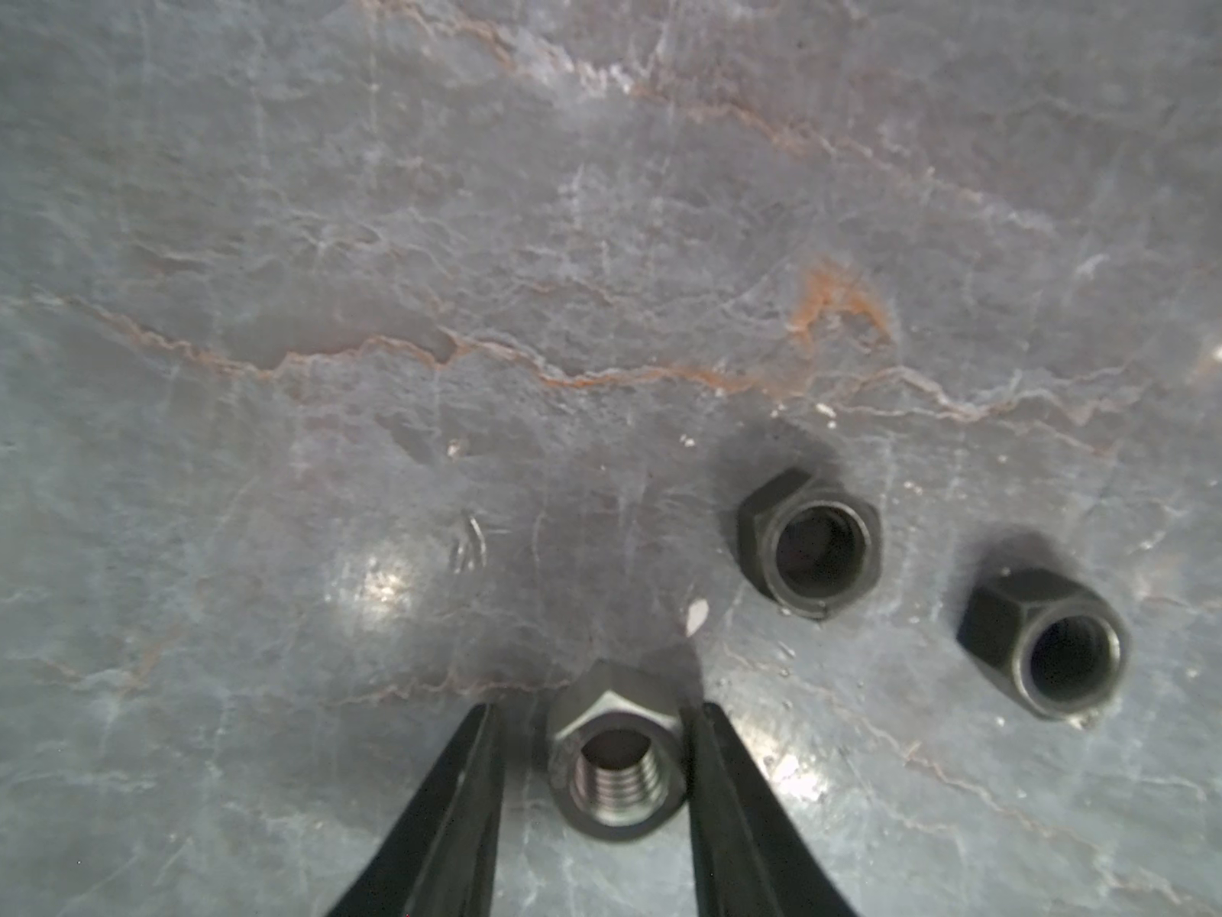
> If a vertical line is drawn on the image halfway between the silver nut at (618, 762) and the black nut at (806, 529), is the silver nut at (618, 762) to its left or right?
left
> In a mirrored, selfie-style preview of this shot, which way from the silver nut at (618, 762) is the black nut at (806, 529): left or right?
left
